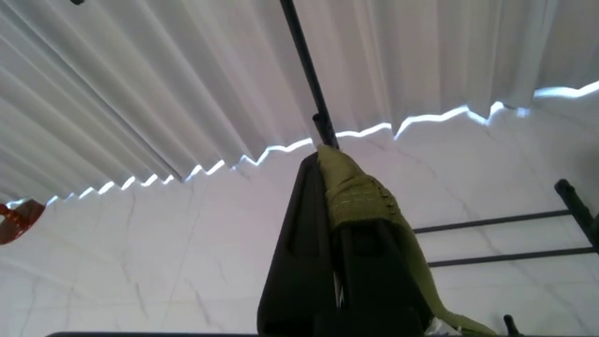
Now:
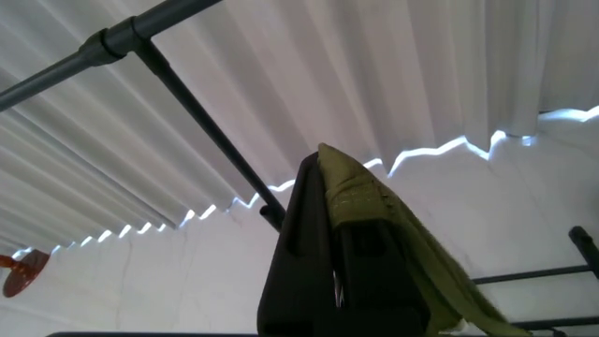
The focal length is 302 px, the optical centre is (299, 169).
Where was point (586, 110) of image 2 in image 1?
[578, 89]
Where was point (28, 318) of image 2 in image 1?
[25, 263]
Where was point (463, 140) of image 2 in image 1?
[465, 109]
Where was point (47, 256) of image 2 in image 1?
[42, 207]
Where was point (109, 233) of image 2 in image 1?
[112, 184]
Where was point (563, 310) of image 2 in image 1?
[546, 245]
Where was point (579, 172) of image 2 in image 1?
[566, 138]
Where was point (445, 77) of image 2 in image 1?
[458, 44]
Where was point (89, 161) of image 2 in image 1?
[107, 103]
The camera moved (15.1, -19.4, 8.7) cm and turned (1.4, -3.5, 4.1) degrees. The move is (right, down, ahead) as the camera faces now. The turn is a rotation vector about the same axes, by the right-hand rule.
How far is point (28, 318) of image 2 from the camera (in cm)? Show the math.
Match in image 1: (25, 263)
Lens distortion: too large to triangulate
Depth ≈ 199.8 cm
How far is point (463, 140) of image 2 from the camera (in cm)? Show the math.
Match in image 1: (465, 109)
Lens distortion: small
With the camera's turn undone = (465, 109) rotated by (-1.4, 3.5, -4.1) degrees = (484, 102)
Shift in y = 102 - 140 = -38 px
Pixels from centre = 102 - 169 = -67 px
Depth = (focal length · move down - pixels from centre · move ahead) / shift = (302 · (-19.4) - (-67) · 8.7) / (-38) = (-5858.8 - (-582.9)) / (-38) = -5275.9 / (-38) = 138.8 cm
